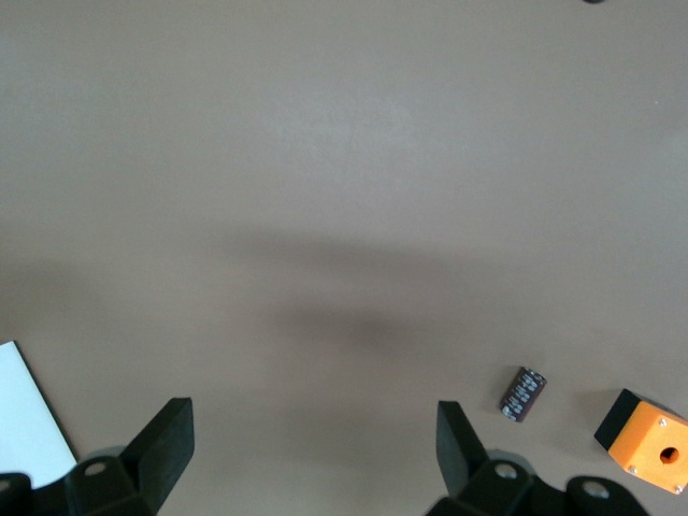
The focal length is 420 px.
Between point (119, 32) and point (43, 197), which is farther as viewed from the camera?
point (43, 197)

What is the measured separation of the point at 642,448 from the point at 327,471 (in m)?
0.38

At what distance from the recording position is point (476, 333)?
509mm

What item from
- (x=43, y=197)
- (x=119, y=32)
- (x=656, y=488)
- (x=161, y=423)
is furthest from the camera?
(x=656, y=488)

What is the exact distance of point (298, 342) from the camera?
0.52 meters

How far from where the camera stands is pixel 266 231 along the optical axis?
1.619 ft

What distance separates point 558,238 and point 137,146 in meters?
0.50

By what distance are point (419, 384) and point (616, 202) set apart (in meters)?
0.32

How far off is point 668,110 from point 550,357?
0.31 m

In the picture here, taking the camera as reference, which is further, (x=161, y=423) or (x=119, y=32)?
(x=119, y=32)

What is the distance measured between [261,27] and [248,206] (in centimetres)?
19.7

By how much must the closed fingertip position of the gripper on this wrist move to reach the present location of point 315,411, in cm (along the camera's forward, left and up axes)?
(37.0, 2.9, -13.5)

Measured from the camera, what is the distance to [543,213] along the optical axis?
480mm

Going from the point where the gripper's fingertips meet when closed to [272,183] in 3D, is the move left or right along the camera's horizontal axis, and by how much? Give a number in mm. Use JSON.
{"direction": "left", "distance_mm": 75}

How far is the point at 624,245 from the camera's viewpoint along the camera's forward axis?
0.48m

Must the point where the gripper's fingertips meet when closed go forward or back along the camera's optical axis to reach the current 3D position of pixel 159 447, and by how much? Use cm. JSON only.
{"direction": "back", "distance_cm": 4.2}

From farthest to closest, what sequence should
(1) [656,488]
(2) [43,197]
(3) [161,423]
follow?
(1) [656,488]
(2) [43,197]
(3) [161,423]

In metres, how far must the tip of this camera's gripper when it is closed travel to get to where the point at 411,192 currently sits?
0.35

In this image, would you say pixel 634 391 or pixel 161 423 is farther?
pixel 634 391

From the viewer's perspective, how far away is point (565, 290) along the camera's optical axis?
0.50 m

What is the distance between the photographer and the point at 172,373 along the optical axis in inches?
20.90

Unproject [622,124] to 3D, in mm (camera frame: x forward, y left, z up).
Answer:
(460, -308, 151)

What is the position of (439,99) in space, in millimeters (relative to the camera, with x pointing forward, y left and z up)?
(461, -103, 178)

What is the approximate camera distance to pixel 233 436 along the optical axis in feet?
1.79

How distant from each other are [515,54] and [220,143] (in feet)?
1.12

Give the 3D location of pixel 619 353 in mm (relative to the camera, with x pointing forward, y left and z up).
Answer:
(508, -336, -115)

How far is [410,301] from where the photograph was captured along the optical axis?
0.50 metres
